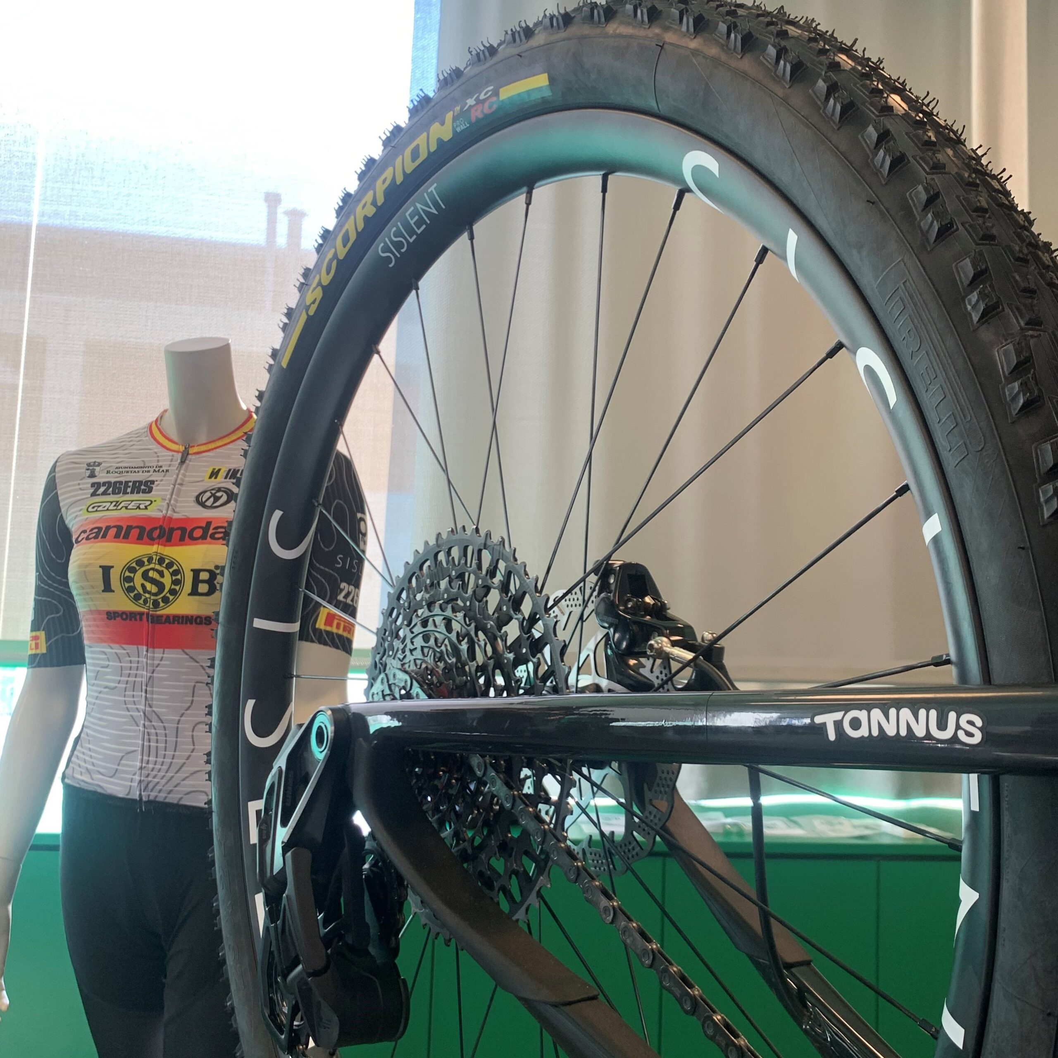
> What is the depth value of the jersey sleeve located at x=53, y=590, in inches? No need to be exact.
Maybe 84 inches.
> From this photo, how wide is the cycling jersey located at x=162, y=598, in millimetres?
416 millimetres or so.
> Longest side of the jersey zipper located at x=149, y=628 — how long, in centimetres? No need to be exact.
50 centimetres end to end.
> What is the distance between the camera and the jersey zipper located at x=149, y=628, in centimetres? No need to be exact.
Somewhere near 200 centimetres.
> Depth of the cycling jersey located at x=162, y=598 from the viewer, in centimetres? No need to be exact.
It's roughly 199 centimetres from the lens.
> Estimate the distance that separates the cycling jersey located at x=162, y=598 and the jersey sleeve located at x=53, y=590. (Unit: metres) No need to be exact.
It's about 0.24 metres.
